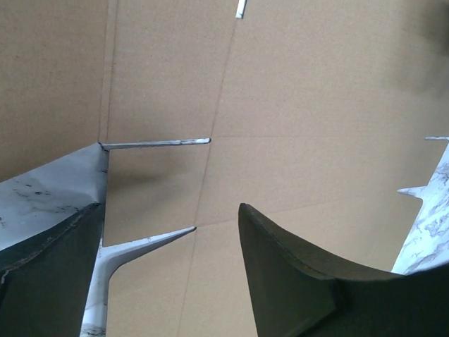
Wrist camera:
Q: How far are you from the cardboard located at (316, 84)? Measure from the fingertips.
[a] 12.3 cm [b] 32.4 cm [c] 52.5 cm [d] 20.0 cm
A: [a]
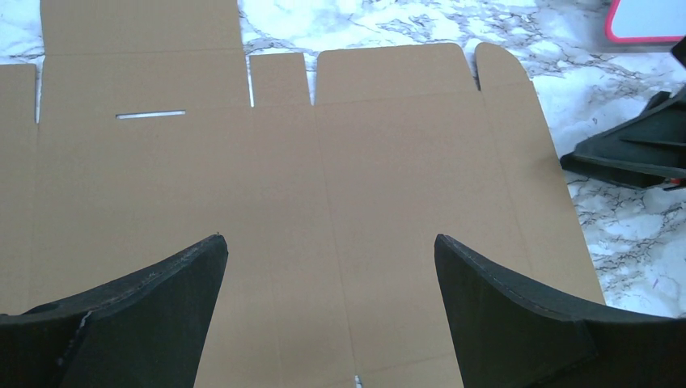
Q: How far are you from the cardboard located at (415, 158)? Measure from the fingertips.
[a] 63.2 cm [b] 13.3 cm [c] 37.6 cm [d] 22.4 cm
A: [d]
